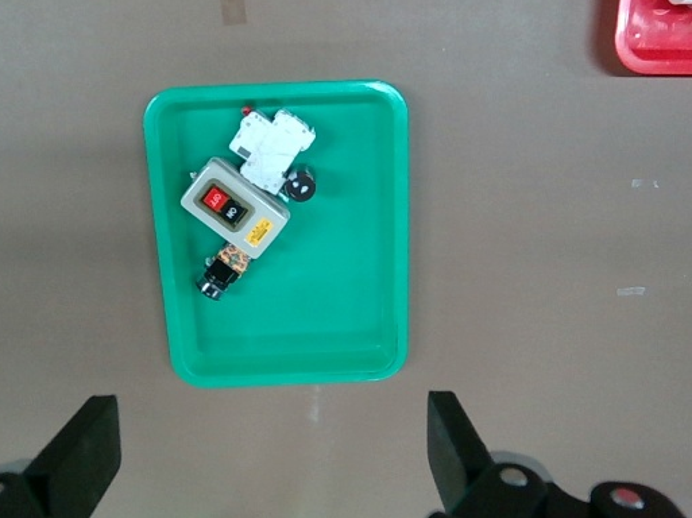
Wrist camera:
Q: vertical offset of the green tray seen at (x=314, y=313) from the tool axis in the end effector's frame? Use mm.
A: You'd move 100mm down.
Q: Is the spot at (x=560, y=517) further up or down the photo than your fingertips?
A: The spot at (x=560, y=517) is further down in the photo.
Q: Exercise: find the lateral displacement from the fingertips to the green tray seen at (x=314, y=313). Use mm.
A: Around 16mm to the right.
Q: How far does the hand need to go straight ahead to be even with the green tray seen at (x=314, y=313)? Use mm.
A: Approximately 432mm.
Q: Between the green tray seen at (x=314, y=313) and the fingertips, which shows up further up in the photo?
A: The green tray seen at (x=314, y=313) is further up in the photo.
